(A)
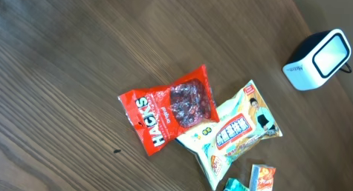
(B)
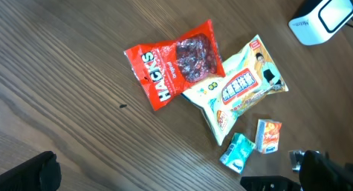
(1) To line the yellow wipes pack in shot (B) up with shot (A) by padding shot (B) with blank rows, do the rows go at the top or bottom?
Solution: top
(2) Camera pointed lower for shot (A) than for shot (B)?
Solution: no
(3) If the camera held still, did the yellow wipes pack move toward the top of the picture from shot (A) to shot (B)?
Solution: yes
